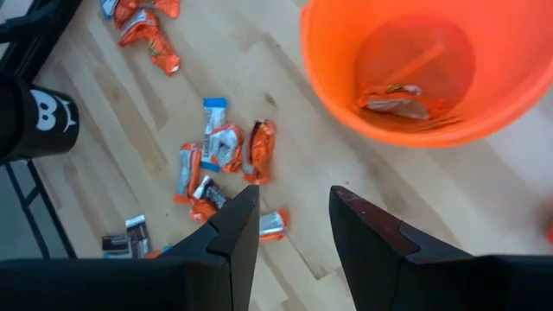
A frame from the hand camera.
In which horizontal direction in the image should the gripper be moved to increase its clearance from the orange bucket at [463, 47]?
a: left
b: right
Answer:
a
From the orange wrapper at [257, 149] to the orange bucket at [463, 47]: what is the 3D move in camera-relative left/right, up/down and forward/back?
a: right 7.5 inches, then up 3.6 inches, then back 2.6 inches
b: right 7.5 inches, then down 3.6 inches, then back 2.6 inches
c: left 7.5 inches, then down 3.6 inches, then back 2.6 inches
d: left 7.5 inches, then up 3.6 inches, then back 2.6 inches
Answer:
a
